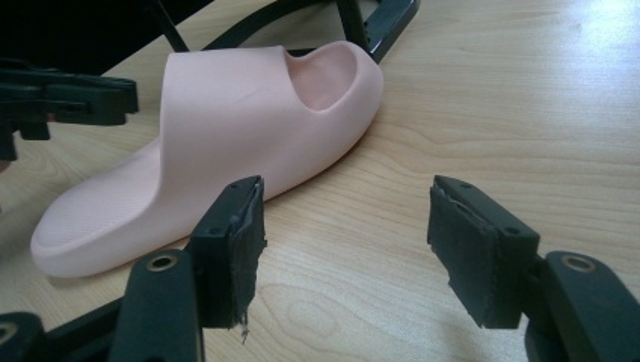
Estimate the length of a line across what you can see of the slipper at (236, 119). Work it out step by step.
Actual size: about 23.9 cm
Edges: (56, 199), (372, 59)
Size in the image = sqrt((372 - 56)^2 + (199 - 59)^2) = 346 px
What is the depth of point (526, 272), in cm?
6.7
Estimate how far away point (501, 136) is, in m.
0.18
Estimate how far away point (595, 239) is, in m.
0.13
